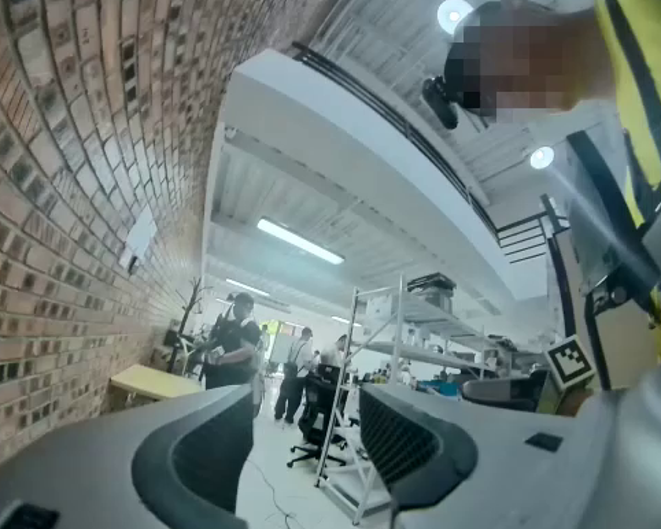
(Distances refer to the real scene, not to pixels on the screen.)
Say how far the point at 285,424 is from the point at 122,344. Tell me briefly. About 282 centimeters, straight-line.
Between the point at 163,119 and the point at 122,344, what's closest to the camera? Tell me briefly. the point at 163,119
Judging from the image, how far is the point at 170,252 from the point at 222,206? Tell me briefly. Approximately 140 centimeters.
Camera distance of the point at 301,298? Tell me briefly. Close to 422 centimeters.
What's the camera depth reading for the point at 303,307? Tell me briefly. Close to 416 centimeters.
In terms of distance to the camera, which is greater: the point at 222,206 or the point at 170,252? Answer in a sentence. The point at 222,206 is further away.
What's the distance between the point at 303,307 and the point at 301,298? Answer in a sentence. My estimate is 21 centimeters.
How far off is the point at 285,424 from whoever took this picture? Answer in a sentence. The depth is 269 centimeters.
